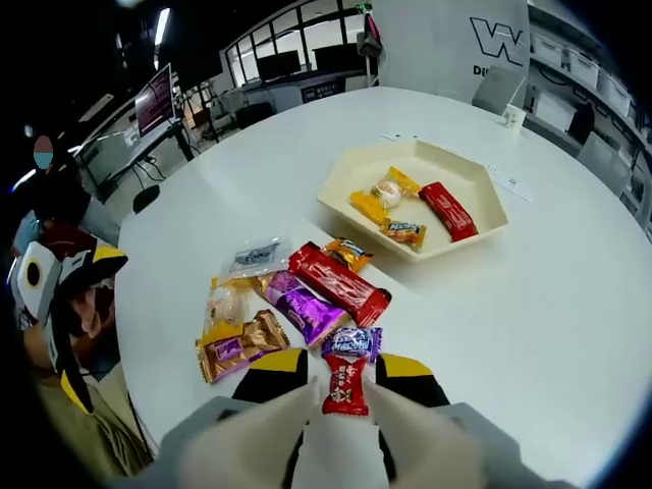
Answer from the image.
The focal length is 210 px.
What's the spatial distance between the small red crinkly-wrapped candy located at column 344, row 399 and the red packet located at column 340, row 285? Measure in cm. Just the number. 9
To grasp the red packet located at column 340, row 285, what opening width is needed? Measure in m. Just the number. 0.03
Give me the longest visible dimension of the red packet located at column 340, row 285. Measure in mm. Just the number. 89
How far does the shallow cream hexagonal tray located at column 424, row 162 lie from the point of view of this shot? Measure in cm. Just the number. 27
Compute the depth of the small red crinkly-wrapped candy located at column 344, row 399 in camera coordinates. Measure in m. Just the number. 0.12
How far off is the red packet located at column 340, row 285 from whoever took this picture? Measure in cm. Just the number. 17
